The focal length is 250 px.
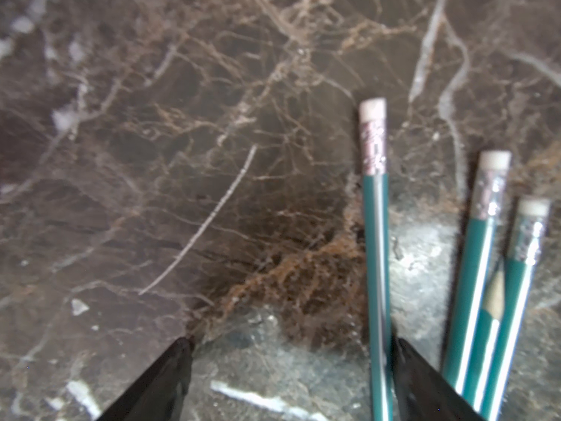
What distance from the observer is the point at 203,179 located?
0.276 ft

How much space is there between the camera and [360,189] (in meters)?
0.08

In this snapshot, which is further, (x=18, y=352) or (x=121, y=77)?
(x=18, y=352)

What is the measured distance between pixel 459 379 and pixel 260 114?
11.3 centimetres

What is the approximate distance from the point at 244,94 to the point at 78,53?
5.0cm

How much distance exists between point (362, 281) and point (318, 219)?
0.03 meters

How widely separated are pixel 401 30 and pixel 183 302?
0.360 feet

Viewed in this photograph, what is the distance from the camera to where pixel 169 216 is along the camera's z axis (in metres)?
0.09

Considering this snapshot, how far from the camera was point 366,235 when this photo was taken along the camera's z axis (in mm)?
84

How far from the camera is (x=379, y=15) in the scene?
0.231 ft

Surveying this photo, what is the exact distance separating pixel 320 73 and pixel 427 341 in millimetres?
98

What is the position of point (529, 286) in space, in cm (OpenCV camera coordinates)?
(8.4, 2.4, 8.2)

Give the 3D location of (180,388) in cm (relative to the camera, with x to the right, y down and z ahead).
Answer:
(-3.2, 5.4, 8.3)

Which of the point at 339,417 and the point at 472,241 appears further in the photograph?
the point at 339,417

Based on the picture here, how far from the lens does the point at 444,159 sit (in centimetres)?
7.8

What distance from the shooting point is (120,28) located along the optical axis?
0.07 metres

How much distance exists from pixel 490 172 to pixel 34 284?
0.16 meters

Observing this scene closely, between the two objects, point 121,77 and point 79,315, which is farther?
point 79,315

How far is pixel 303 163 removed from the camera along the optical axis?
0.08 metres

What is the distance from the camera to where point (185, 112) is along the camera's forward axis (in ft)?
0.26

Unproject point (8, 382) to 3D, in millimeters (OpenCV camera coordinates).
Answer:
(-112, 67, 108)
